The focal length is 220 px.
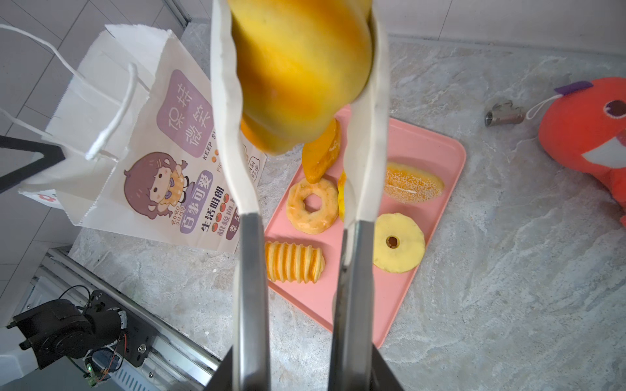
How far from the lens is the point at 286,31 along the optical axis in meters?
0.072

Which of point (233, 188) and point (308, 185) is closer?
point (233, 188)

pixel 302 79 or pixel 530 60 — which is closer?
pixel 302 79

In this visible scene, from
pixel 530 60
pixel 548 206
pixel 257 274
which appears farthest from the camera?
pixel 530 60

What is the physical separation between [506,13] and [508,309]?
482 millimetres

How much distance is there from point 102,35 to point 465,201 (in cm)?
56.3

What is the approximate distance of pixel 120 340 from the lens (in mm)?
454

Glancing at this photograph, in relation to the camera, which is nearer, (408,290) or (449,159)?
(408,290)

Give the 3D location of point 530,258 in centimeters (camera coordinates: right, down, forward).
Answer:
(35.2, 6.6, 33.6)

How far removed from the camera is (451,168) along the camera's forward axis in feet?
1.276

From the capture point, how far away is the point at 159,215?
0.277m

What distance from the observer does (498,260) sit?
34.5cm

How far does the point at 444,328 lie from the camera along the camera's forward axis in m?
0.341

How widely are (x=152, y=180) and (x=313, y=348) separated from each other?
1.125 ft

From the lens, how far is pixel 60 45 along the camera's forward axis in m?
0.499

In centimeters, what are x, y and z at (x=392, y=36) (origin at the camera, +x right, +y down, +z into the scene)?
(20.2, -36.5, 48.9)

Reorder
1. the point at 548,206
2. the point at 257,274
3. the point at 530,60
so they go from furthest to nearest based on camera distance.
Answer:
the point at 530,60 > the point at 548,206 > the point at 257,274

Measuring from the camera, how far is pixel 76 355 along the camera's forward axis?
374 mm

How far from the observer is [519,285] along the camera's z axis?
13.07 inches

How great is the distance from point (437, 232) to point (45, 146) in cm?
54.8

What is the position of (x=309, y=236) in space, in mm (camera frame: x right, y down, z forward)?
(16, 45, 422)

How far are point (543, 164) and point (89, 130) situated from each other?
26.39 inches

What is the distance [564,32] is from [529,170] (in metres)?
0.251
